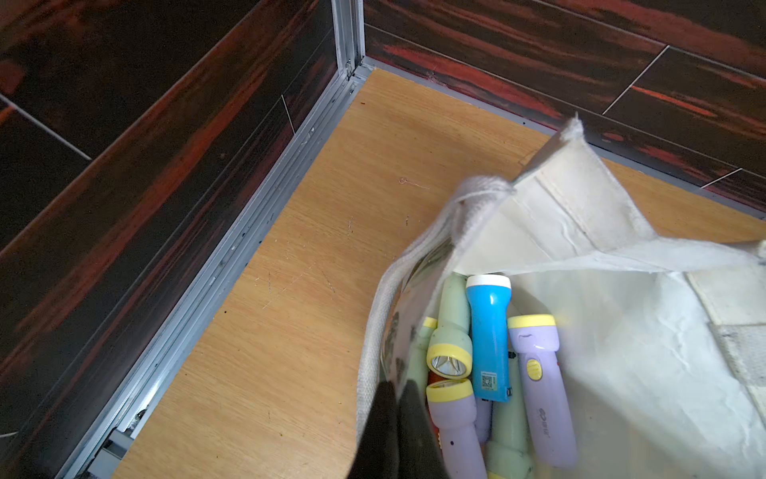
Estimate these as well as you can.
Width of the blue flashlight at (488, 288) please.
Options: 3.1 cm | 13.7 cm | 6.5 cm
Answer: 3.1 cm
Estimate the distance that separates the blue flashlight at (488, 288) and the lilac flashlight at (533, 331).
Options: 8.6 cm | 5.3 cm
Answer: 5.3 cm
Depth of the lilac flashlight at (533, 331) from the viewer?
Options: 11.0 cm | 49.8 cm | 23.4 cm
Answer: 23.4 cm
